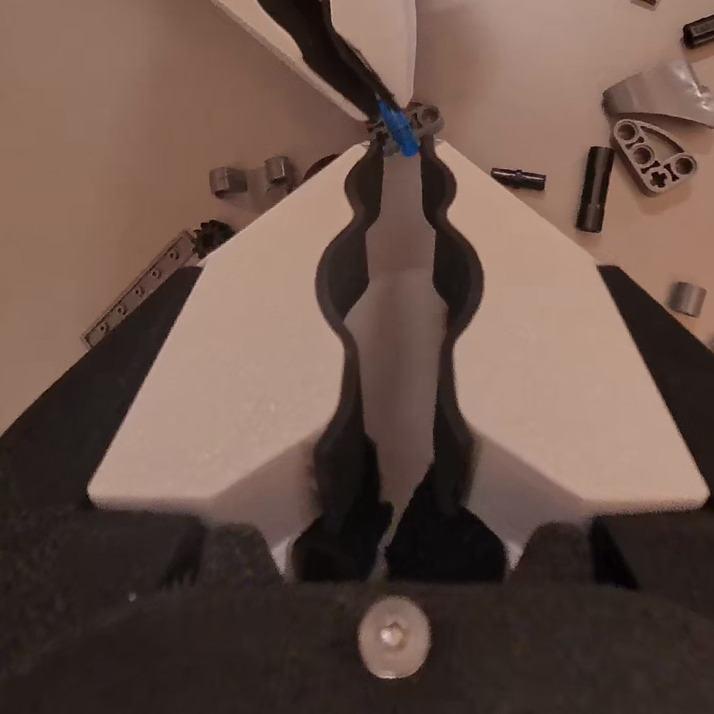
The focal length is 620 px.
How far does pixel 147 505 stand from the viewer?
0.070 metres

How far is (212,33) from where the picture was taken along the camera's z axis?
0.198m

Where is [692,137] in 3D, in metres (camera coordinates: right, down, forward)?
(0.097, -0.063, 0.163)

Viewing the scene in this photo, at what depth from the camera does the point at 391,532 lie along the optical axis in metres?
0.194

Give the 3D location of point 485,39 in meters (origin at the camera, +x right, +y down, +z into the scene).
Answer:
(0.041, -0.100, 0.176)

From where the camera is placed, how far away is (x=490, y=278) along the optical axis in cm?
9.1

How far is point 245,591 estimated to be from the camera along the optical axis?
59 millimetres

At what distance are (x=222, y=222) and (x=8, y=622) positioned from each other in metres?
0.154

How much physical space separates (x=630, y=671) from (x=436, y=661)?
15 millimetres

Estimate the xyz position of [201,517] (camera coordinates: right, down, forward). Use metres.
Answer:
(-0.015, 0.015, 0.069)

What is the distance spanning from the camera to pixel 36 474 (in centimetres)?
7.3

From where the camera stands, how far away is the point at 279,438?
7.4cm

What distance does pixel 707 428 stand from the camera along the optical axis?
7.2 centimetres

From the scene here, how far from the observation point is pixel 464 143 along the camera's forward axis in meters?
0.180
